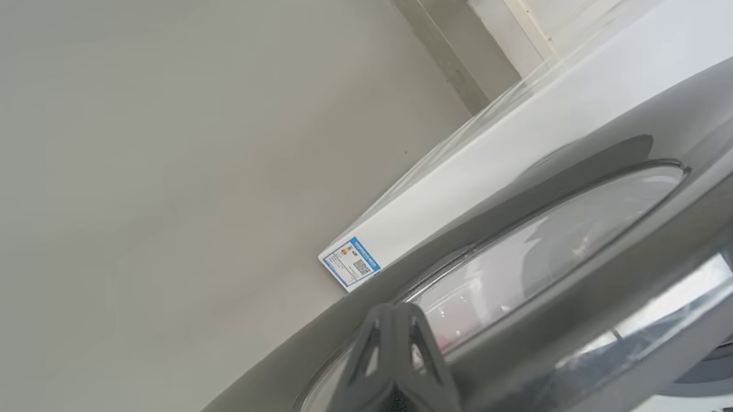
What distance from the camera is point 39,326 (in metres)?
0.56

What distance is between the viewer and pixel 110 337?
1.981 ft

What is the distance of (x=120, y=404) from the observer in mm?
567

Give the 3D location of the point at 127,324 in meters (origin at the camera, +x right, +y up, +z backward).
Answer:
(-0.337, -0.168, -0.624)

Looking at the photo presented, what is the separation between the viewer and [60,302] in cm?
59.3

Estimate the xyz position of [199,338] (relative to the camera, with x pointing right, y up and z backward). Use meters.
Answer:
(-0.255, -0.204, -0.672)

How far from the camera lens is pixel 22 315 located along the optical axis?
0.56 m

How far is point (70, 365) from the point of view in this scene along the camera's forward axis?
561 millimetres

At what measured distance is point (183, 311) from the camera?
0.68 m

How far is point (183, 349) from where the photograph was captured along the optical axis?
2.128 ft

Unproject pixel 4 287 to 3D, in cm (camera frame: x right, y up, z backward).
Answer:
(-45.5, -10.2, -56.2)

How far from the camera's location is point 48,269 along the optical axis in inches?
23.82
